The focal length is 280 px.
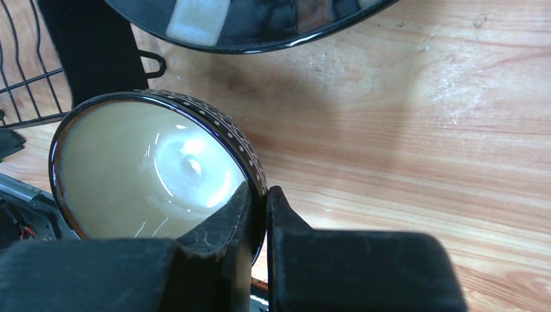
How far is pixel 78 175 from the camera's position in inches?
5.90

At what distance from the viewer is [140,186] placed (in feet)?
0.580

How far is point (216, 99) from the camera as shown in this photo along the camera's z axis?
0.189 m

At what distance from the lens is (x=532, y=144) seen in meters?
0.124

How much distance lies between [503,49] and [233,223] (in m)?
0.132

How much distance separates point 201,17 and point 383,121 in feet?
0.333

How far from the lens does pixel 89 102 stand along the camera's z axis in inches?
4.95

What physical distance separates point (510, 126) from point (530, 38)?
3.7 centimetres

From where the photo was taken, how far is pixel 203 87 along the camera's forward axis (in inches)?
7.52

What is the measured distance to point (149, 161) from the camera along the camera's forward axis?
0.175 m

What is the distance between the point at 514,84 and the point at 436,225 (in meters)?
0.079

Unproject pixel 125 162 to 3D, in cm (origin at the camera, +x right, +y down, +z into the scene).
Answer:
(-8.8, 0.5, 16.7)

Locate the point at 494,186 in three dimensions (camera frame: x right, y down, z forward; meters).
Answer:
(0.109, 0.016, 0.136)

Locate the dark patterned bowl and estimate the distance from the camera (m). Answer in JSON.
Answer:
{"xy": [149, 172], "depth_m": 0.178}

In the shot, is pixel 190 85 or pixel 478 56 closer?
pixel 478 56

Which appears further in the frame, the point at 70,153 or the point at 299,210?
the point at 299,210

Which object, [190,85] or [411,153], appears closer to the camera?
[411,153]

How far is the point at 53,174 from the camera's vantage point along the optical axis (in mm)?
142
